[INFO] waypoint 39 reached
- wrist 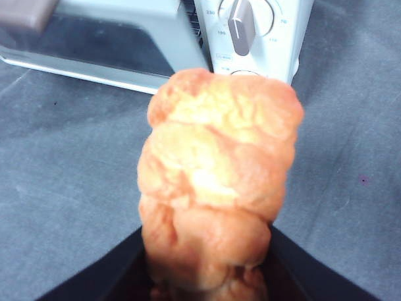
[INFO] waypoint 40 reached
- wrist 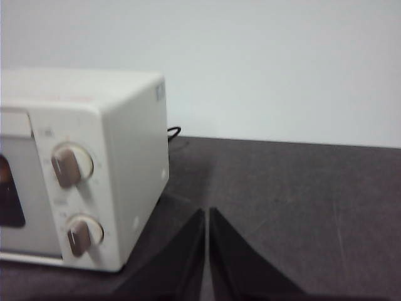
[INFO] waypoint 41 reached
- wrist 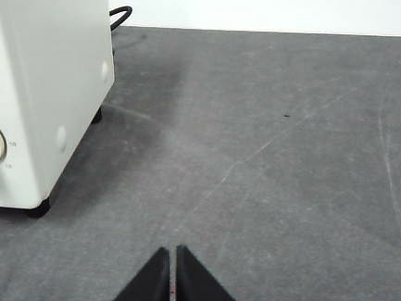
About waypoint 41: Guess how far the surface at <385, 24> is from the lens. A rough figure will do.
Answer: 68 cm.
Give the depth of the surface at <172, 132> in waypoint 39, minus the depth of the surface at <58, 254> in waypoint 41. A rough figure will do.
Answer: -18 cm.
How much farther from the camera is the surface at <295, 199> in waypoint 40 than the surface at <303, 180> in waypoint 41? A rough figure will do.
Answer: 13 cm.
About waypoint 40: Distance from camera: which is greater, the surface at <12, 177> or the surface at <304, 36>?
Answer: The surface at <304, 36>.
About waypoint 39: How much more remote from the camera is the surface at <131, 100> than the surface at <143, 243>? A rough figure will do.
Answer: 28 cm.
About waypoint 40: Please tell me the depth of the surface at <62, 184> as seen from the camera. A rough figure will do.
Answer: 24 cm.
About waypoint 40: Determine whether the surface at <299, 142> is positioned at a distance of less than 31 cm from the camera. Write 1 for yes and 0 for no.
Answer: 0
